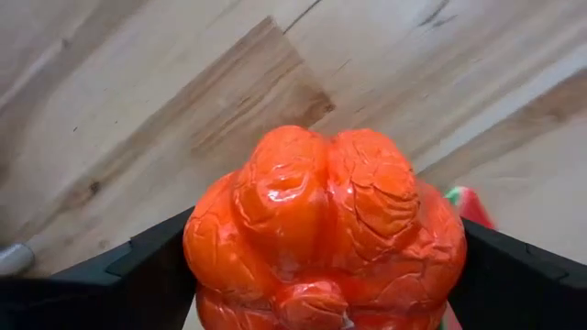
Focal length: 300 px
the surface at (480, 122) distance from viewpoint:
125 millimetres
the glossy orange lobed fruit at (320, 220) observed depth:
63 millimetres
estimated 3D distance, the surface at (87, 50) to the glossy orange lobed fruit at (320, 220):
123 millimetres
Distance (the surface at (305, 88), the surface at (256, 128)):
27 millimetres
camera range to the surface at (87, 50):
121 millimetres
lens-to-surface at (256, 128) distance:
128 millimetres
the surface at (87, 152) compared to the surface at (337, 218), nearer:
the surface at (337, 218)
depth at the surface at (271, 255):
64 millimetres
